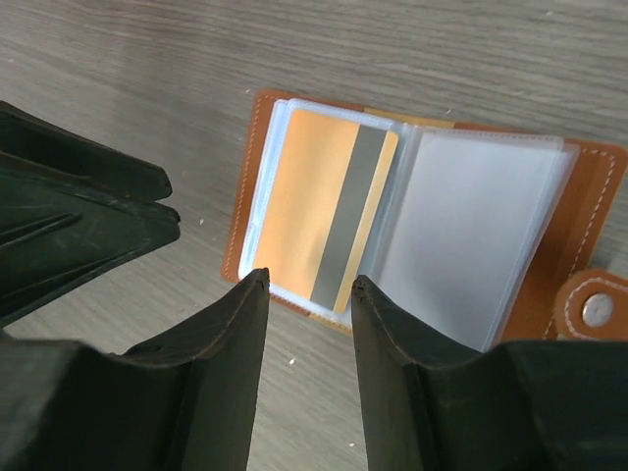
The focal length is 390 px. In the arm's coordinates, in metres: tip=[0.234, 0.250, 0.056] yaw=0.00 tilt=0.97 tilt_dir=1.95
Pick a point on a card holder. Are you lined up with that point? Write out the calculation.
Card holder: at (563, 252)
Where the gripper would land if it went straight down: (340, 275)
Gap right in the picture ≈ 0.087 m
Gap up in the picture ≈ 0.013 m
Picture right, in the arm's axes = (cos(yaw), sin(yaw)) = (cos(0.00), sin(0.00)) = (1.000, 0.000)
Picture up, in the arm's axes = (-sin(yaw), cos(yaw)) = (0.000, 1.000)
Move = gap right · picture right + gap up · picture up = 0.087 · (1.000, 0.000) + 0.013 · (0.000, 1.000) = (0.087, 0.013) m
Target = tip + move = (0.234, 0.250) + (0.087, 0.013) = (0.321, 0.263) m
Distance to move = √(0.087² + 0.013²) = 0.088 m
Lined up (within 0.02 m)? 0.088 ≥ 0.02, so no
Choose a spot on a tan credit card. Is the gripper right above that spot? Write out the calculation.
Tan credit card: at (335, 164)
Where the gripper would land if it went straight down: (340, 275)
Gap right in the picture ≈ -0.002 m
Gap up in the picture ≈ 0.051 m
Picture right, in the arm's axes = (cos(yaw), sin(yaw)) = (cos(0.00), sin(0.00)) = (1.000, 0.000)
Picture up, in the arm's axes = (-sin(yaw), cos(yaw)) = (0.000, 1.000)
Move = gap right · picture right + gap up · picture up = -0.002 · (1.000, 0.000) + 0.051 · (0.000, 1.000) = (-0.002, 0.051) m
Target = tip + move = (0.234, 0.250) + (-0.002, 0.051) = (0.232, 0.301) m
Distance to move = √((-0.002)² + 0.051²) = 0.051 m
Lined up (within 0.02 m)? 0.051 ≥ 0.02, so no
